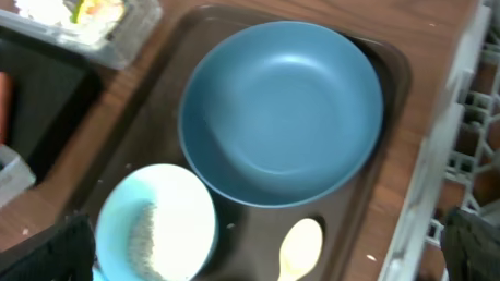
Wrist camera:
Facing the same way as the lens, would the pale blue bowl located at (158, 184) be off to your left or right?

Left.

Sweeping your eyes across from the right edge, would the pale blue bowl located at (158, 184) be seen after or before the midpoint?

After.

